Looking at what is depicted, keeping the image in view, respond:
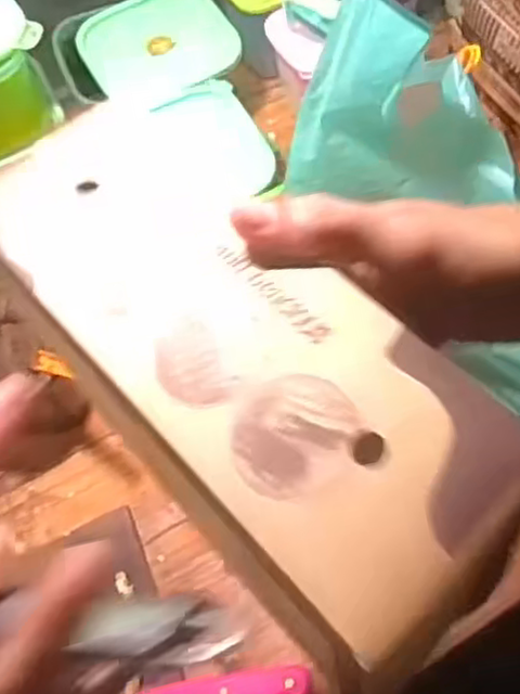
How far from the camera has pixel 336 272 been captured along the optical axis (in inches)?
8.85

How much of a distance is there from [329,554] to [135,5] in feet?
2.43

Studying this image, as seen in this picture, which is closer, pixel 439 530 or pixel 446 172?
pixel 439 530

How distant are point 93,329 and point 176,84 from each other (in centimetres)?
57.7

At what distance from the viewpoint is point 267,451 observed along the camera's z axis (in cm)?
19.5

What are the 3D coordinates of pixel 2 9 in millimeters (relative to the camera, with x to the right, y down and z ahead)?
(-231, -305, 659)

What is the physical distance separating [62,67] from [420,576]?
0.72 meters

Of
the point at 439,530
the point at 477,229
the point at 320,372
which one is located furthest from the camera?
the point at 477,229

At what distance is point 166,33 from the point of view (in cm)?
75.7

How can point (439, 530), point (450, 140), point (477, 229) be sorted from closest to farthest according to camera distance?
point (439, 530)
point (477, 229)
point (450, 140)

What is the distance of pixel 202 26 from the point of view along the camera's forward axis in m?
0.75

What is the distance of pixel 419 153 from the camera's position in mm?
470

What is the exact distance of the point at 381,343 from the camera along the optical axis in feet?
0.68

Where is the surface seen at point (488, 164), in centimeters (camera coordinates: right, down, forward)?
(14.7, -11.7, 45.0)

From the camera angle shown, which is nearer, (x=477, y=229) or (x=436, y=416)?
(x=436, y=416)

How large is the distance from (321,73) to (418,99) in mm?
110

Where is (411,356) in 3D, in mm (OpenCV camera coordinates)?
(42, 2, 203)

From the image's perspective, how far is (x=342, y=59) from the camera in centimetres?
41.4

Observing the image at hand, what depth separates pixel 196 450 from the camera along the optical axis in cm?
20.0

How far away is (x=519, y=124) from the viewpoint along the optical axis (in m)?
0.72

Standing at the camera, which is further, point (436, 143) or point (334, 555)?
point (436, 143)

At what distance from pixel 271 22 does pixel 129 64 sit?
15.3cm
